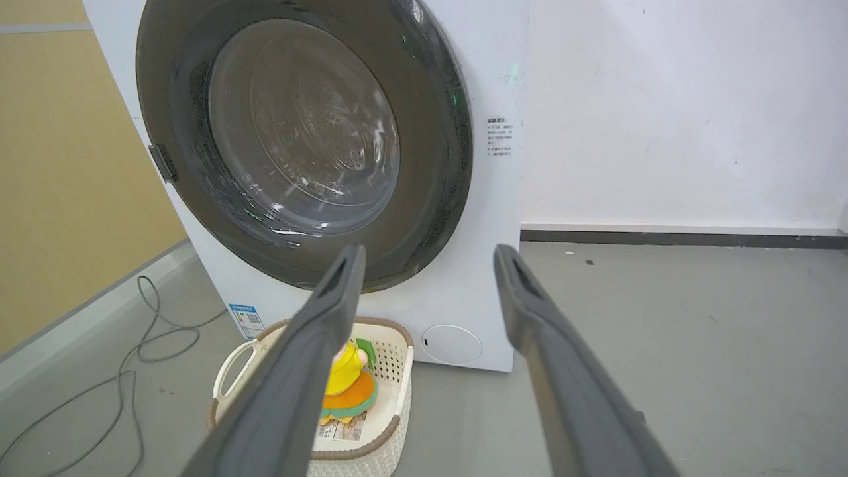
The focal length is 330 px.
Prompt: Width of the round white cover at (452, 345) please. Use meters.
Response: 0.115 m

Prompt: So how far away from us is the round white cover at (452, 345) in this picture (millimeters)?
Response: 610 mm

